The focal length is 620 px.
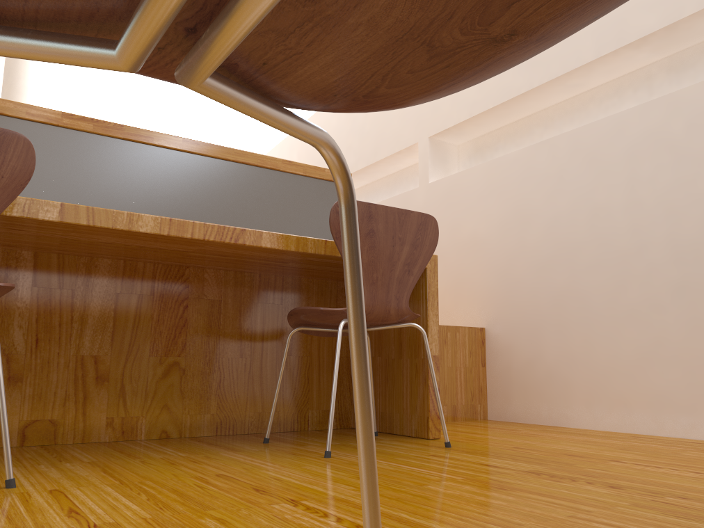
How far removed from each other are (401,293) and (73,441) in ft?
3.46

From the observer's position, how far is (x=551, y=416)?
2509 mm

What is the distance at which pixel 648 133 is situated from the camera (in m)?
2.27

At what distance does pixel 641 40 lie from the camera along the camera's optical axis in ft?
7.72

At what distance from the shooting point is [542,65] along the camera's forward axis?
273cm

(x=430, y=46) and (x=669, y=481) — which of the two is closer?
(x=430, y=46)

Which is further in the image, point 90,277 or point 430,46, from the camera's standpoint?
point 90,277

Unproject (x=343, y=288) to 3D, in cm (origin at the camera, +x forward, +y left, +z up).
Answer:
(241, 3, -10)

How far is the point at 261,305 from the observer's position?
221 cm

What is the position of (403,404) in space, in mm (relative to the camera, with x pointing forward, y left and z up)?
(2101, -174, -479)

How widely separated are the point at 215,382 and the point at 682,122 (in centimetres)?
186

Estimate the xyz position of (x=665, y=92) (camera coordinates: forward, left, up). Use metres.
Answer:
(2.47, -1.25, 0.68)

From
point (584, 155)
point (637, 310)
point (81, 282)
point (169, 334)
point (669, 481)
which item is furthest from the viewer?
point (584, 155)

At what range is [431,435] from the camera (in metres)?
1.98

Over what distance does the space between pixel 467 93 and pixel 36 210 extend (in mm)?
2268

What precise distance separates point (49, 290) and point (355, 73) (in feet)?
5.89

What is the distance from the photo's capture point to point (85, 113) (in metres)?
7.27

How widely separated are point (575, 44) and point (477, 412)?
1.64m

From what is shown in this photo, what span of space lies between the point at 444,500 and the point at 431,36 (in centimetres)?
95

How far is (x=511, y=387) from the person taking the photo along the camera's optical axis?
2.70m

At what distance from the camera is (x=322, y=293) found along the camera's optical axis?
235 cm

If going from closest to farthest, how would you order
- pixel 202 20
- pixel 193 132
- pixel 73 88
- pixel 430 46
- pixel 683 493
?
pixel 202 20, pixel 430 46, pixel 683 493, pixel 73 88, pixel 193 132

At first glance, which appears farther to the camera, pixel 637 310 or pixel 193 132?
pixel 193 132
